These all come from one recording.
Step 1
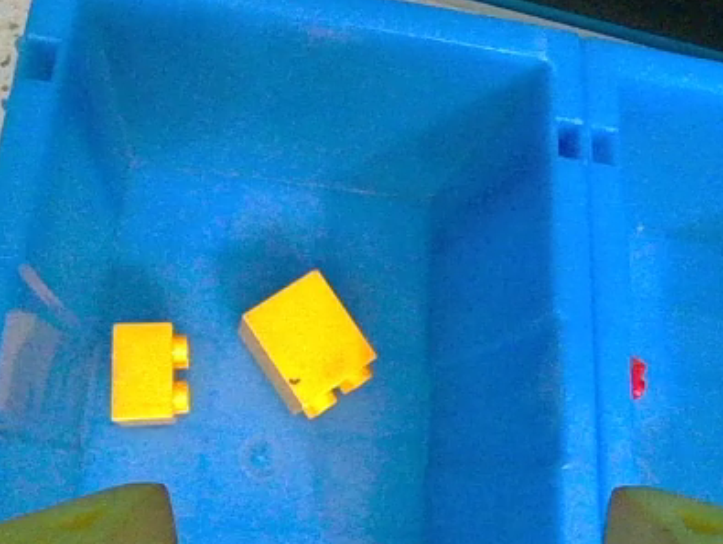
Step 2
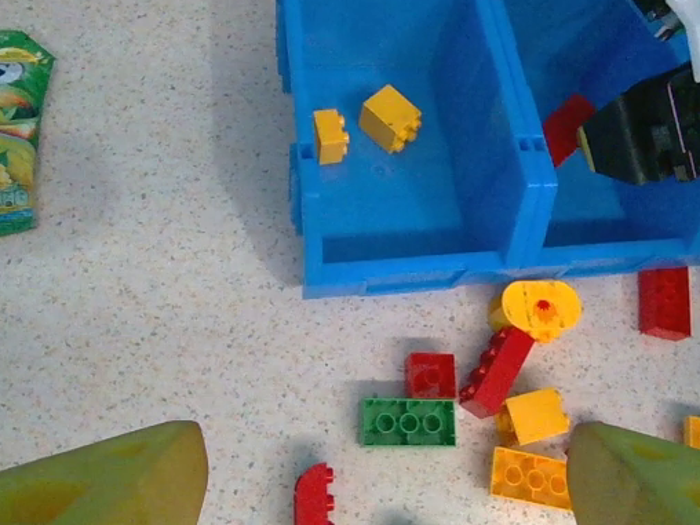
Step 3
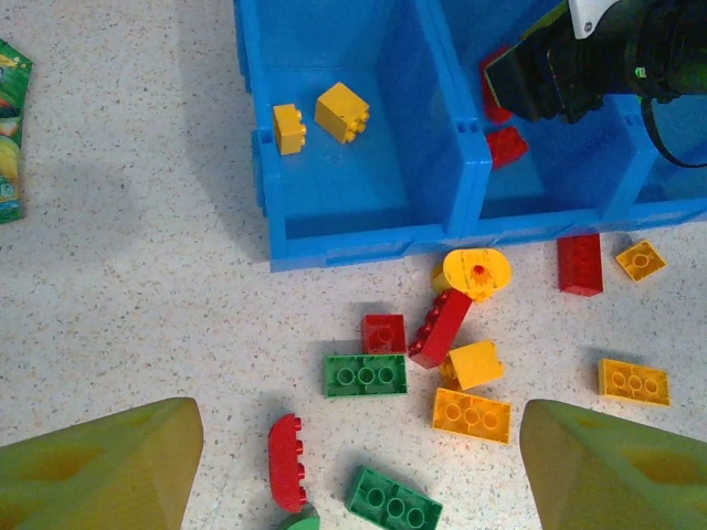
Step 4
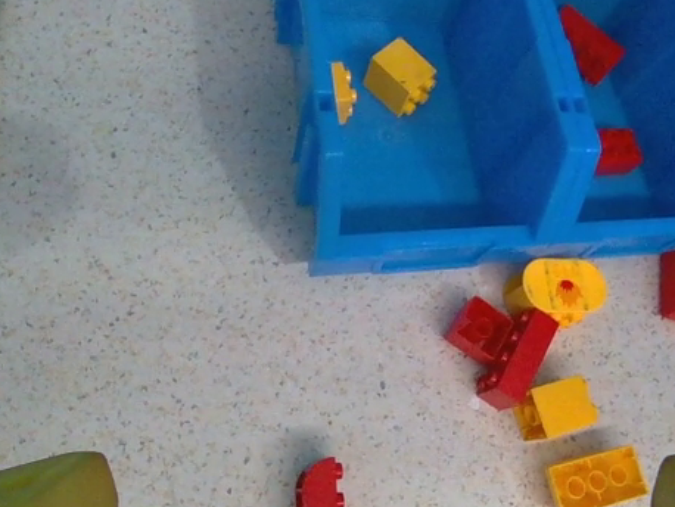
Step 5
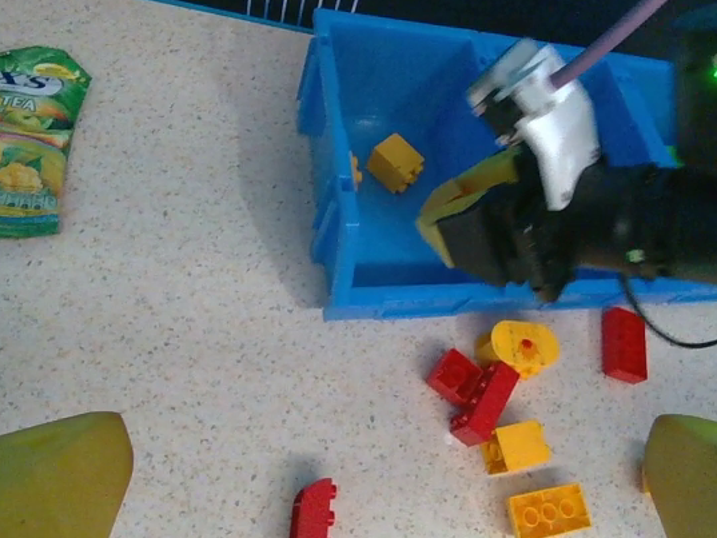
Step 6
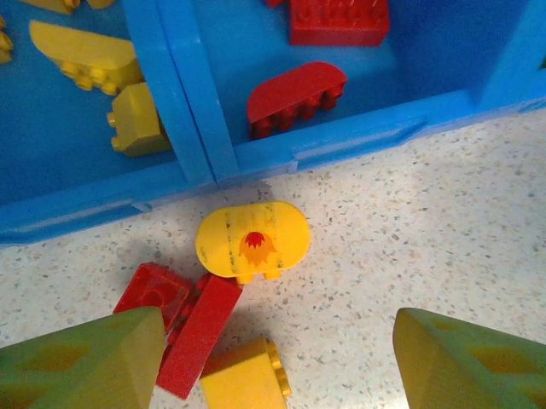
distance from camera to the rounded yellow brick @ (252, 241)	18 cm.
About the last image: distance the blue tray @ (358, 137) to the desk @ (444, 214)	10 cm.
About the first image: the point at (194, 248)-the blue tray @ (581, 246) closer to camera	The blue tray @ (581, 246).
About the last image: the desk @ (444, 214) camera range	22 cm.
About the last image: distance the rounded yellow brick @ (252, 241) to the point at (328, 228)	6 cm.
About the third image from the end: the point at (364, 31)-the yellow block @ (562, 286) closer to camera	The yellow block @ (562, 286).
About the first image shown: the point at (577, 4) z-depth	36 cm.
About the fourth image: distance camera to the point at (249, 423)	34 cm.
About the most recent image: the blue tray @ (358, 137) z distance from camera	17 cm.
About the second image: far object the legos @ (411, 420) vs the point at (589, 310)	The point at (589, 310).
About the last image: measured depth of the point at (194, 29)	11 cm.
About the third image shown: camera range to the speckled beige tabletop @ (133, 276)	35 cm.
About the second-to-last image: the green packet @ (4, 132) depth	39 cm.
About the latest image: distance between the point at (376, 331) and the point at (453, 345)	16 cm.
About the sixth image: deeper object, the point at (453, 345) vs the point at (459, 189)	The point at (459, 189).
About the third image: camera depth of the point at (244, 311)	35 cm.
